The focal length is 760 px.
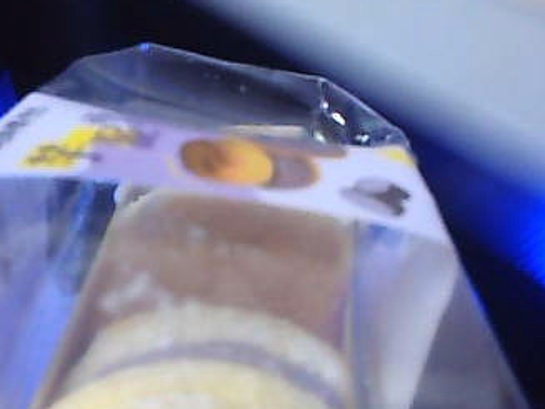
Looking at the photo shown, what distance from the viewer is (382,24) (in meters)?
0.190

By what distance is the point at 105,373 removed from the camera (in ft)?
0.211

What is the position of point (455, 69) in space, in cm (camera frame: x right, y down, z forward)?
(4.3, -3.2, 17.7)

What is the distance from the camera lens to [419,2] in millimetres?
198

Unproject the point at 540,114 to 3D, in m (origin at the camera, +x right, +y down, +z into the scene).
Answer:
(0.058, -0.020, 0.165)

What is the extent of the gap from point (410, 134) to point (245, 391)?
0.110 meters

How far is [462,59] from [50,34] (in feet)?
0.486

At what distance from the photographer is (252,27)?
0.194 m

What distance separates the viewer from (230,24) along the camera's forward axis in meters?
0.201

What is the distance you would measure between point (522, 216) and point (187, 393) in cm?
10.3

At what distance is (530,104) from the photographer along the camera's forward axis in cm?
16.8

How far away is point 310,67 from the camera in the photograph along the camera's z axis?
177mm

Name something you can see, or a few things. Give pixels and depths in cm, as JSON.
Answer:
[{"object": "box", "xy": [205, 384], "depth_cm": 6.2}]

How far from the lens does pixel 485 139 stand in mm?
159
